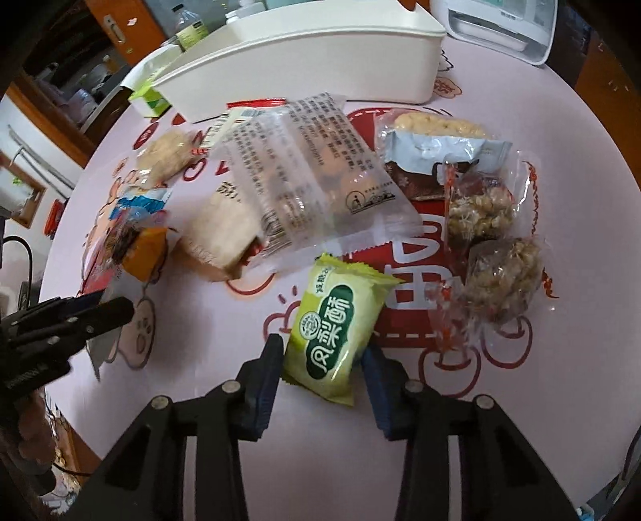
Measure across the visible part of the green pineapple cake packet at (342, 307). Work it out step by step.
Actual size: about 6.6 cm
Edge pixels: (311, 391), (360, 262)
Size in the image = sqrt((360 - 311)^2 + (391 - 262)^2) = 138 px
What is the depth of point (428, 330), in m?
0.128
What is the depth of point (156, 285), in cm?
17.3
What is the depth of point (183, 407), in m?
0.066
